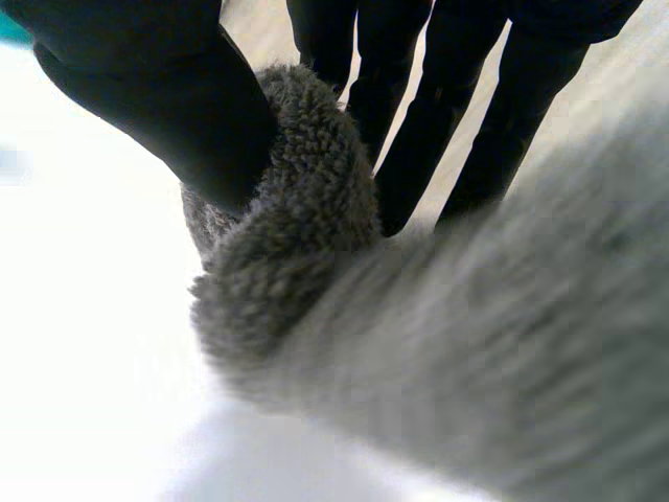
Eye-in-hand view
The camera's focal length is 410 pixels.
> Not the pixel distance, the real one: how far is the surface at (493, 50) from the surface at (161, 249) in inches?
20.3 inches
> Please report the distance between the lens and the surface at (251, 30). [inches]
32.0 inches
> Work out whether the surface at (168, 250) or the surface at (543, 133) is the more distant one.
the surface at (543, 133)
